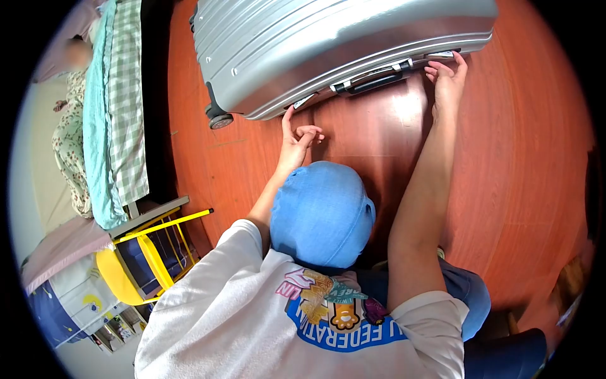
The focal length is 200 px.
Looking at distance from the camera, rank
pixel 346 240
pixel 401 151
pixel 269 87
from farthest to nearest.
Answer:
pixel 401 151
pixel 269 87
pixel 346 240

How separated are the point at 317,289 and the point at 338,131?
0.430 meters

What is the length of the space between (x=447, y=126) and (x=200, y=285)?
40.5 cm

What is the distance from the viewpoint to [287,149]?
0.368m

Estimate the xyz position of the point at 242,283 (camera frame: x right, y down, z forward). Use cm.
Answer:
(-6.2, 8.8, 17.2)

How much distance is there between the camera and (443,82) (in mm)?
218

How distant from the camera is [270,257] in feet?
0.760

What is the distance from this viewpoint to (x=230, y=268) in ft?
0.760

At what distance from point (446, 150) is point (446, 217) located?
1.043ft

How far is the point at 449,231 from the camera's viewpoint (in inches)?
17.89

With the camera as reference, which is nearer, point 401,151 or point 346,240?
point 346,240

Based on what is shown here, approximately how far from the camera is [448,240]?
0.462 m

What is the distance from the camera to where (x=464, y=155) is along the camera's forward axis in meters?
0.375

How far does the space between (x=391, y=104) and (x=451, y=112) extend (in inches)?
9.29

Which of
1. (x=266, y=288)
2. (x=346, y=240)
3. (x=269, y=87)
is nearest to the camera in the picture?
(x=266, y=288)

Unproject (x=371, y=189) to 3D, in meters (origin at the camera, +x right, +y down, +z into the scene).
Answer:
(0.189, -0.016, 0.530)

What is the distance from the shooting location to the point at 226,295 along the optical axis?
0.157 metres

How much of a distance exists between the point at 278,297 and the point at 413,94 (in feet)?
1.743

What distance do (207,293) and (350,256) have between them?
213 mm

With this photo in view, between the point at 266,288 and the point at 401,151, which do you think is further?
the point at 401,151

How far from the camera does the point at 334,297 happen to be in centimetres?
25.7

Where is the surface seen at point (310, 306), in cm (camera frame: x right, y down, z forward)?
(0.7, 13.3, 20.6)
